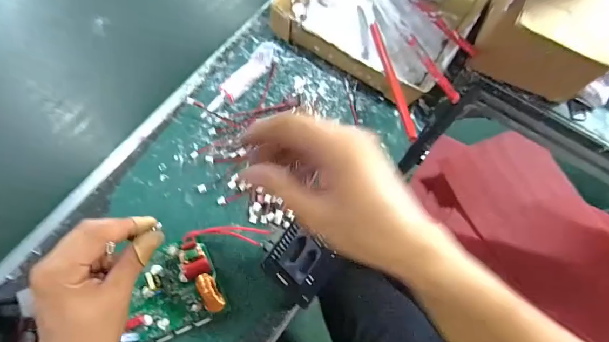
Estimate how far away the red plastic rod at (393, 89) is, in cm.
40.4
